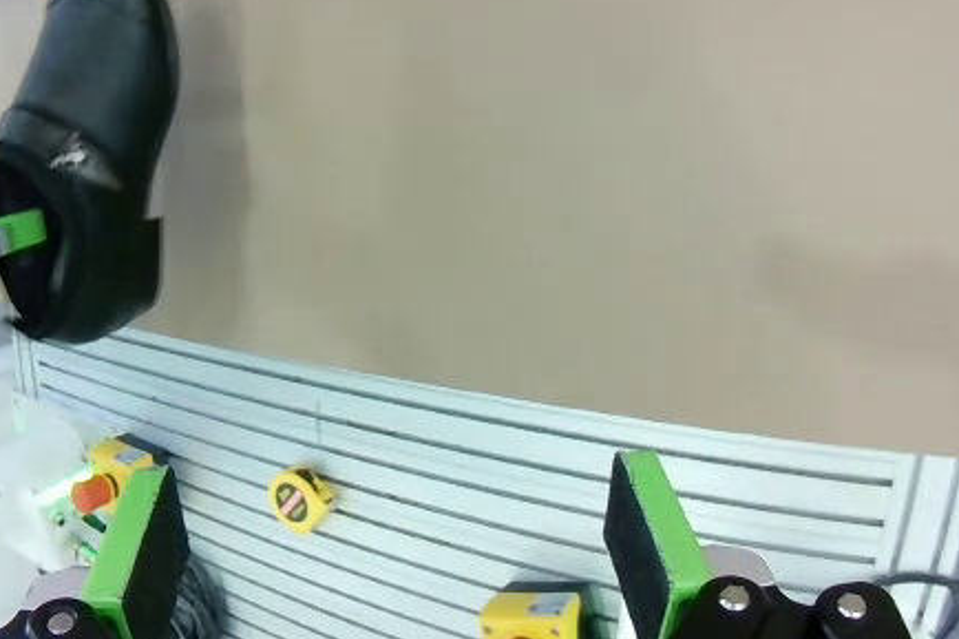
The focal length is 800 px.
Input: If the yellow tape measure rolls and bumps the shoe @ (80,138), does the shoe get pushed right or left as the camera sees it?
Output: left
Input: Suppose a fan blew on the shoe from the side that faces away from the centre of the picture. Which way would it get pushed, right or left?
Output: right
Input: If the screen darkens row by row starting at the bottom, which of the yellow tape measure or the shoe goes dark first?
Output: the yellow tape measure
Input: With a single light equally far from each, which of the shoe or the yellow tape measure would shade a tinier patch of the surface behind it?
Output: the yellow tape measure
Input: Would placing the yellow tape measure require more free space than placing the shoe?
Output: no
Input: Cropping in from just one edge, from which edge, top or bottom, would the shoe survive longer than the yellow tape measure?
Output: bottom
